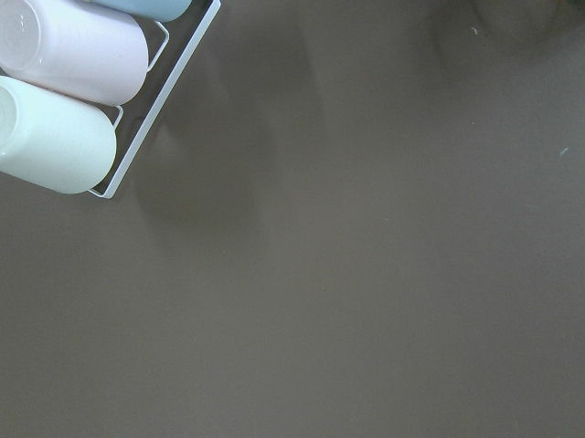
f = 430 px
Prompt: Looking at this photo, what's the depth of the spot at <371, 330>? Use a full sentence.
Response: The spot at <371, 330> sits 38.2 cm from the camera.

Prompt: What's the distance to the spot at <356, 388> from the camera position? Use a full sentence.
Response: The camera sees the spot at <356, 388> at a depth of 38.0 cm.

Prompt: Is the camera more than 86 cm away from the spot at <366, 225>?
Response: no

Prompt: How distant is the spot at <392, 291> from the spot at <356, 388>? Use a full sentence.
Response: Going straight from the spot at <356, 388> to the spot at <392, 291> covers 9.3 cm.

